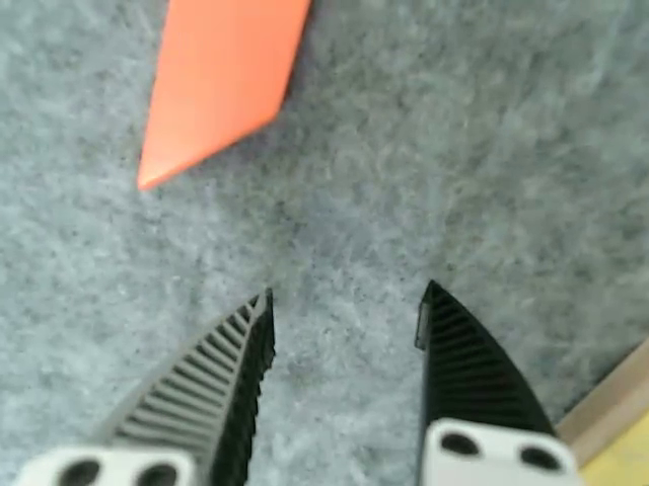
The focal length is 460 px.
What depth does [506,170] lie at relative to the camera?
0.113 m

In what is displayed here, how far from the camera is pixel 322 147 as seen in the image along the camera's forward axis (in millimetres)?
109

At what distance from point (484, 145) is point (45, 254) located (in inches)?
4.47

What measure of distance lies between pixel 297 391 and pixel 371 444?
0.033 meters

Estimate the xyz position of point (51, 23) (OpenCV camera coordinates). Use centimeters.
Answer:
(-5.7, -4.7, 9.6)

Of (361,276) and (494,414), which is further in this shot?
(361,276)

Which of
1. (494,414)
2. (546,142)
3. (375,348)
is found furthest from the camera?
(375,348)

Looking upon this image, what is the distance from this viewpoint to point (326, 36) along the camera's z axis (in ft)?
0.325

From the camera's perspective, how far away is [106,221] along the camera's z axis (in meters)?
0.115

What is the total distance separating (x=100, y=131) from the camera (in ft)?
0.347

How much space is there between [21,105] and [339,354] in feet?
0.333

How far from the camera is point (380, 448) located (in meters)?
0.150

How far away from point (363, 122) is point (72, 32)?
0.065 m

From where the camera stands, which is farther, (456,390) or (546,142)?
(546,142)

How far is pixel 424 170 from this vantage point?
0.368 ft

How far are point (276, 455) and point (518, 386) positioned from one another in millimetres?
92

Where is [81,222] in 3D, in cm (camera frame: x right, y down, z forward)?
(-6.0, -0.6, 11.5)

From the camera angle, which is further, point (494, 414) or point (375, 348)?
point (375, 348)

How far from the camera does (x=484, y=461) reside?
0.072 metres

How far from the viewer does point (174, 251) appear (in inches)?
4.69

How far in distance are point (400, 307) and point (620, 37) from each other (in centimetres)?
8.2

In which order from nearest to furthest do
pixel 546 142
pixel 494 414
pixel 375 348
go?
pixel 494 414 → pixel 546 142 → pixel 375 348

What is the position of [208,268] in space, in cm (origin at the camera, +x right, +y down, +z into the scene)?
(-3.0, 0.6, 12.1)
